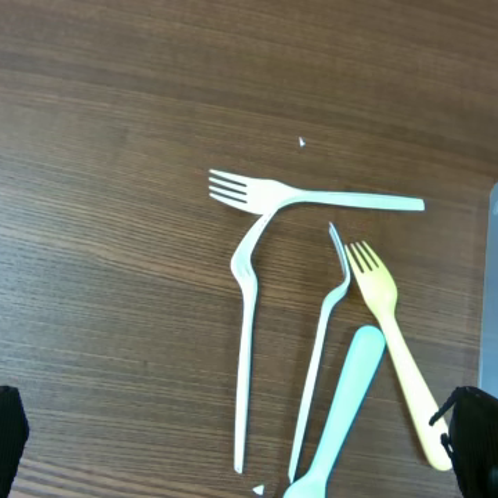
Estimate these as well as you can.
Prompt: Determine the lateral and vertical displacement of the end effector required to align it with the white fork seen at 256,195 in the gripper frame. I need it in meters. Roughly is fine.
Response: right by 0.01 m, down by 0.04 m

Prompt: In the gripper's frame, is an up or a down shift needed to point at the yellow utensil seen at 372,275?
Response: down

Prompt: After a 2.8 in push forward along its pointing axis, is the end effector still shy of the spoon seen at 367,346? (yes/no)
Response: yes

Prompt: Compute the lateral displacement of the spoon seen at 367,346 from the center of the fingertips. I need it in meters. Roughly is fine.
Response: right by 0.09 m

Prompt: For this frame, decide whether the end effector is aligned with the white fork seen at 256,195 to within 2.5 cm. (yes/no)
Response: no

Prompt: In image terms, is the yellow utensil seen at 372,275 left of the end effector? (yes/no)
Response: no

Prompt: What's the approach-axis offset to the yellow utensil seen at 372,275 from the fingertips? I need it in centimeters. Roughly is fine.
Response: about 21 cm

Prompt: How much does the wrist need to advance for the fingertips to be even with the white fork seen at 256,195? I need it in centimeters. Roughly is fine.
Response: about 24 cm

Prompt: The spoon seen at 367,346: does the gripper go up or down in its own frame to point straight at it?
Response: down

